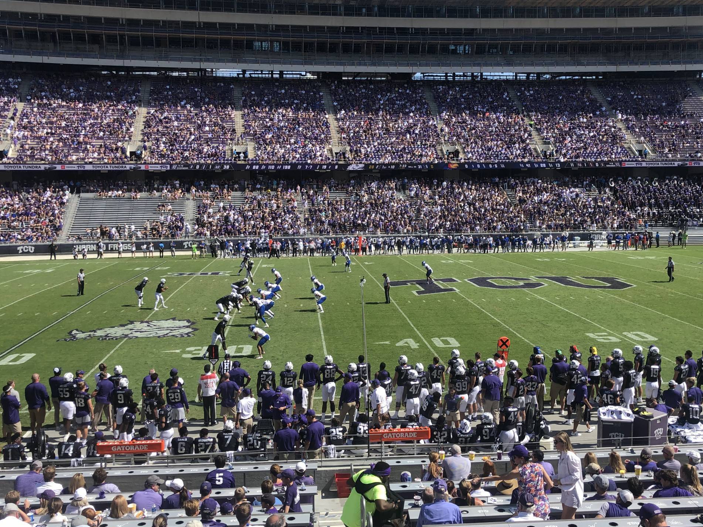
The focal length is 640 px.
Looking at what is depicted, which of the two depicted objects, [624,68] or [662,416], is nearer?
[662,416]

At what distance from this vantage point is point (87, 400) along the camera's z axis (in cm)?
1247

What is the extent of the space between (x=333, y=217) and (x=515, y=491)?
4047 cm

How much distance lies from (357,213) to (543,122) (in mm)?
21843

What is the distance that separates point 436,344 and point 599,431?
7.78 m

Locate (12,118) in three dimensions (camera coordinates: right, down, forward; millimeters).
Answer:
(-26821, -11561, 51956)

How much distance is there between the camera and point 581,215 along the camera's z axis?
4734 centimetres

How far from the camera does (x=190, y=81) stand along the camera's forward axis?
6130 cm

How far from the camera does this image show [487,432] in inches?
395

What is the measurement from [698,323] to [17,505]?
62.9 ft

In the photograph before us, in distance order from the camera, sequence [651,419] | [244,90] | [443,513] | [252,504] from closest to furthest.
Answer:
[443,513], [252,504], [651,419], [244,90]

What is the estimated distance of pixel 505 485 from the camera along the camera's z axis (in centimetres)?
758

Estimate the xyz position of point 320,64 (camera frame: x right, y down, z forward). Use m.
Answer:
(-2.99, -19.34, 61.89)

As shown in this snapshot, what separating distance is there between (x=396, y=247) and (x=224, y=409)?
31.2 meters

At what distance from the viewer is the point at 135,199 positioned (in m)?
48.6

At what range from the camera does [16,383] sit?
50.6ft

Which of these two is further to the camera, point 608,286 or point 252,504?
point 608,286

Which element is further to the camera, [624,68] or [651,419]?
[624,68]

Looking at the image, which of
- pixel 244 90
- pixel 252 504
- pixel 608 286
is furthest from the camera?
pixel 244 90

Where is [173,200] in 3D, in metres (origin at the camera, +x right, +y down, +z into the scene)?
(-13.28, -4.77, 48.75)

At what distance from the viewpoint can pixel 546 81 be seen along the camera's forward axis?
64393 millimetres

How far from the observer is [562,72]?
6385 cm

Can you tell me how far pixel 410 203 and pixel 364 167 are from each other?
549cm
